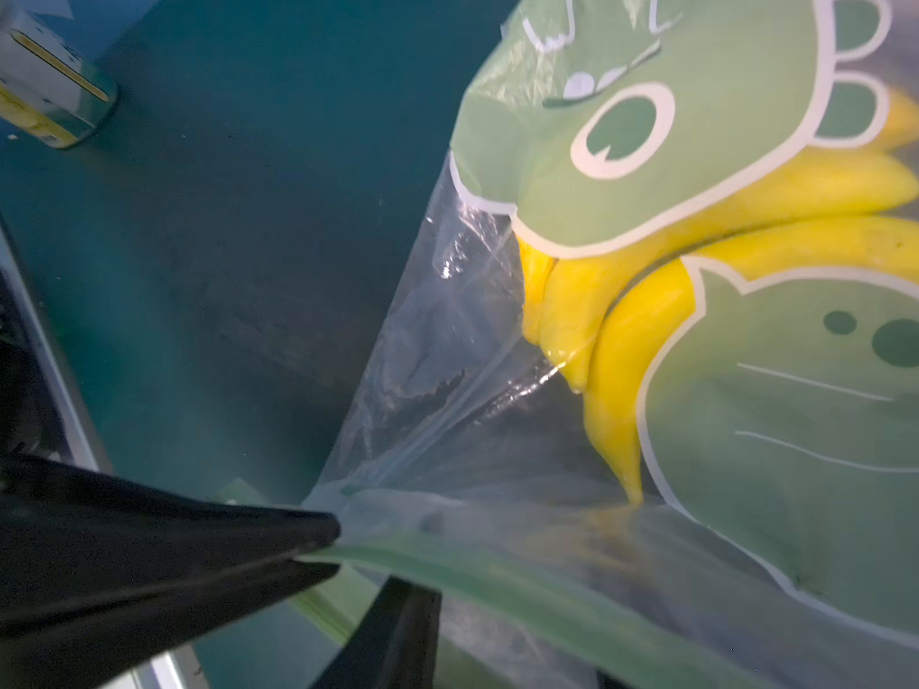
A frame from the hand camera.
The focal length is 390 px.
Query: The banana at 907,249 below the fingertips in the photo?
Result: no
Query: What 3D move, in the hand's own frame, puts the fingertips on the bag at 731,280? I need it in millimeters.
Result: right 75; up 44; forward 61
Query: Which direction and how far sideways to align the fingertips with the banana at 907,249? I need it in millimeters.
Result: right 123
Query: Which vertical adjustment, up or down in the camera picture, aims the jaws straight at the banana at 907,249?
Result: up
